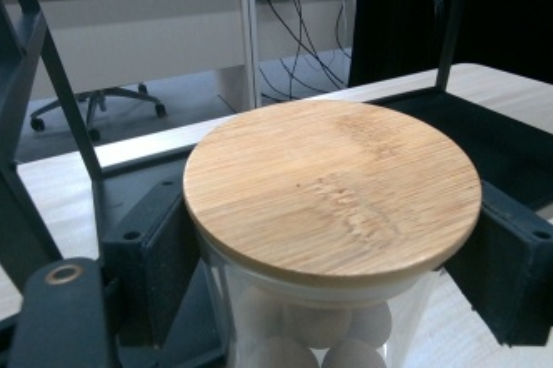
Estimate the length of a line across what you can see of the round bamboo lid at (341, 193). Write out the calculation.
True size ~ 6.0 cm
Opposite edges: (185, 193), (480, 193)
Apparent size = 480 - 185 = 295 px
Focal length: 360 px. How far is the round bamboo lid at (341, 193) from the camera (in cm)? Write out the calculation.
Depth = focal length * true size / apparent size = 360 * 6.0 / 295 = 7.3 cm
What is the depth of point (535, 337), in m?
0.07
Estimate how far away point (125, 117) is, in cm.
191.7
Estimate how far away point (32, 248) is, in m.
0.09
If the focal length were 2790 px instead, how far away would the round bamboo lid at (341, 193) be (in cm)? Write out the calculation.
Depth = focal length * true size / apparent size = 2790 * 6.0 / 295 = 56.7 cm
